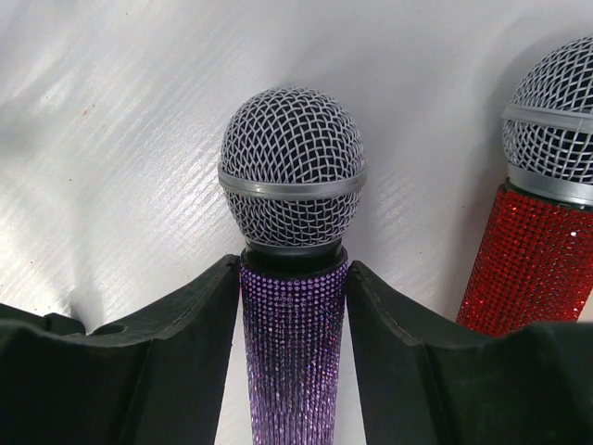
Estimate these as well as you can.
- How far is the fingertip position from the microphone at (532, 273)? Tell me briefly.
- 87 mm from the fingertips.
